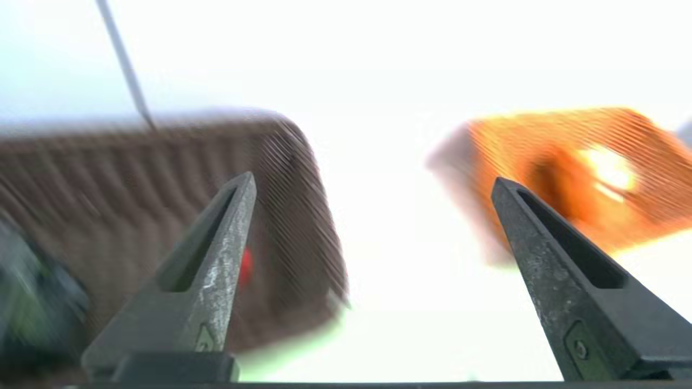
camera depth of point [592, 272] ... 3.2 inches
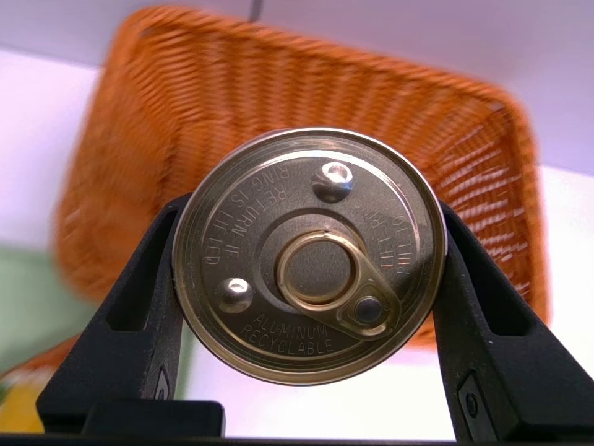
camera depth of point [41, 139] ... 11.9 inches
